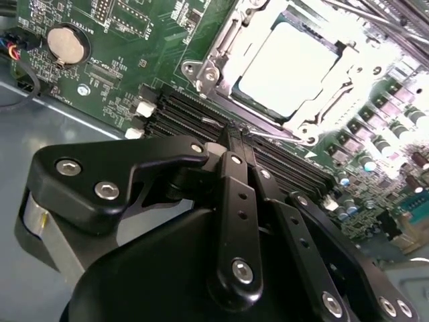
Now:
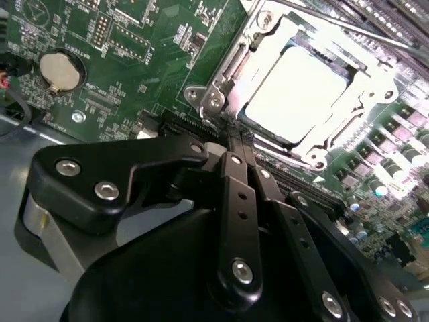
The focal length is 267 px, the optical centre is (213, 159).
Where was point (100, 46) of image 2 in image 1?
[102, 22]
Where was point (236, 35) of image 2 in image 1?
[229, 11]
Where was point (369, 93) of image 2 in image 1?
[357, 68]
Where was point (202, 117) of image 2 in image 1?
[198, 91]
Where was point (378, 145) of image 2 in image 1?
[367, 121]
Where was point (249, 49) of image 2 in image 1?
[242, 25]
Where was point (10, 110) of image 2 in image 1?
[21, 82]
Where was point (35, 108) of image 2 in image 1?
[44, 81]
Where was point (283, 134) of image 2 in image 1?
[275, 108]
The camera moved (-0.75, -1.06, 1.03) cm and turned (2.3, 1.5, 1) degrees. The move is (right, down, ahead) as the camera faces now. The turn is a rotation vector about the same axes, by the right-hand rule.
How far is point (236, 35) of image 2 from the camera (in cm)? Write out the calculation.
In image 1: (229, 11)
Lens distortion: small
Without the rotation = (229, 11) rotated by (-2.3, -1.5, -1) degrees = (219, 25)
Disparity in x = 219 - 236 = -17 px
Pixels from centre = 219 - 213 = 6 px
Depth = (focal length * move right - pixels from centre * move ahead) / disparity = (267 * (-0.75) - 6 * 1.03) / (-17) = (-200.25 - 6.18) / (-17) = -206.43 / (-17) = 12.1 cm
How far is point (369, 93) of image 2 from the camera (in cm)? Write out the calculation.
In image 1: (357, 68)
Lens distortion: small
Without the rotation = (357, 68) rotated by (-2.3, -1.5, -1) degrees = (345, 79)
Disparity in x = 345 - 369 = -24 px
Pixels from centre = 345 - 213 = 132 px
Depth = (focal length * move right - pixels from centre * move ahead) / disparity = (267 * (-0.75) - 132 * 1.03) / (-24) = (-200.25 - 135.96) / (-24) = -336.21 / (-24) = 14.0 cm
